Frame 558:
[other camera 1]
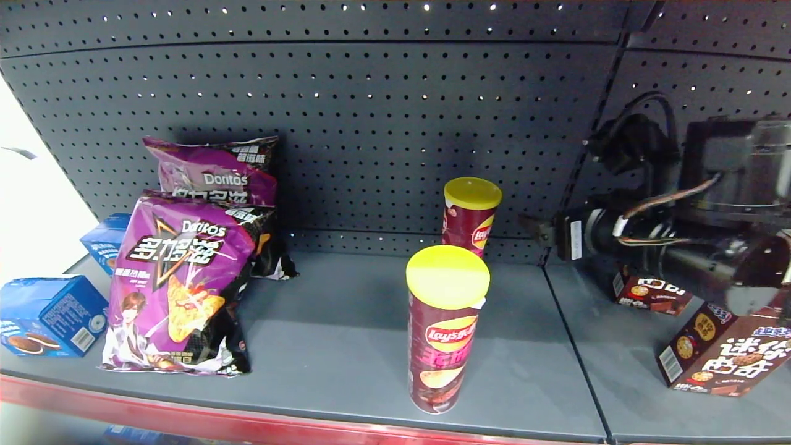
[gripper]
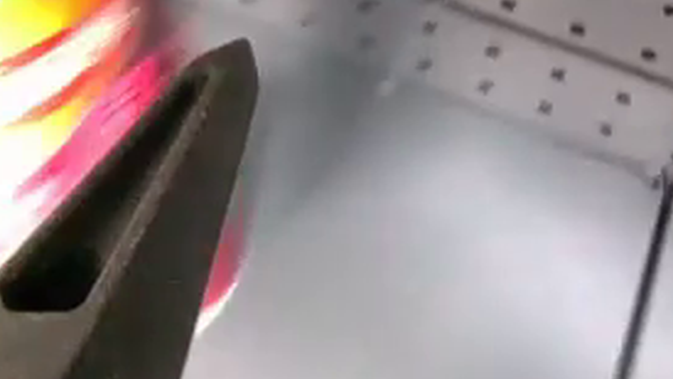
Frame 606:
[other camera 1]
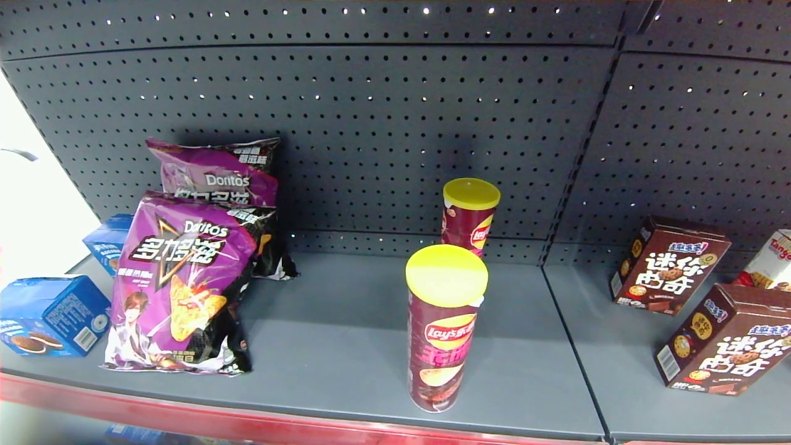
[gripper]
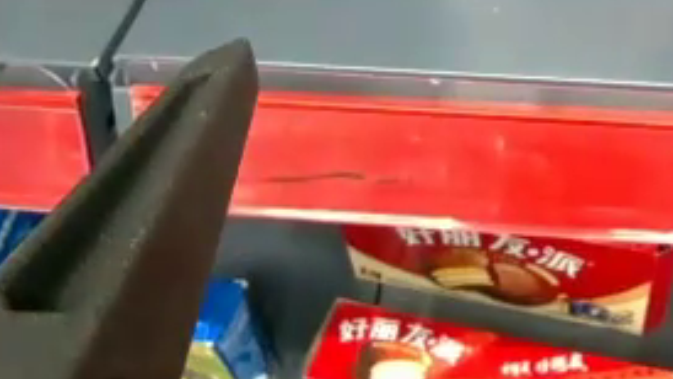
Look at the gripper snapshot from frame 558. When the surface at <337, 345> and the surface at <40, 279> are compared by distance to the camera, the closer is the surface at <40, 279>.
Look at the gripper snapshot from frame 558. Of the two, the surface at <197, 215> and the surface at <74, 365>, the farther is the surface at <197, 215>.
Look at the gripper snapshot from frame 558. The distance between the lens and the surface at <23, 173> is 174 millimeters.
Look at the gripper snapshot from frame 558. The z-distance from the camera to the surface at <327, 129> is 347 millimeters.
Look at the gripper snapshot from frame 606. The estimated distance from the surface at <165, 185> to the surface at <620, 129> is 156 millimeters.
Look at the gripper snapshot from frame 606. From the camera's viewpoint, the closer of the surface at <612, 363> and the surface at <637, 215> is the surface at <637, 215>.
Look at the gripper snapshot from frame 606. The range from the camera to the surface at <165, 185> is 95 millimeters.
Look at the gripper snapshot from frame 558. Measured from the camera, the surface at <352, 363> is 304 millimeters away.
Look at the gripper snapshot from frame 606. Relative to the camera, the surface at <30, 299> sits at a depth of 85 millimeters.
